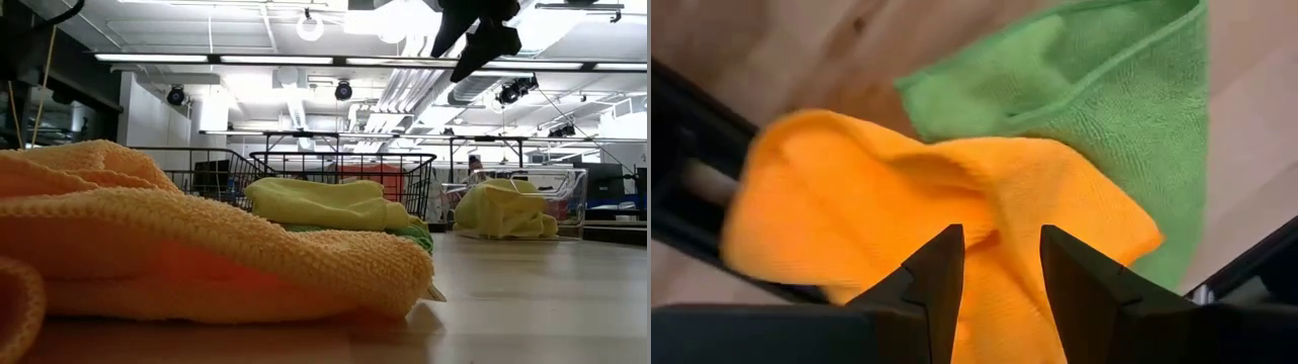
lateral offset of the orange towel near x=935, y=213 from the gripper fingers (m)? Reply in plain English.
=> For the orange towel near x=935, y=213: 0.030 m to the left.
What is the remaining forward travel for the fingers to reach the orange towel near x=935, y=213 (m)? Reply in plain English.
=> About 0.047 m along the axis.
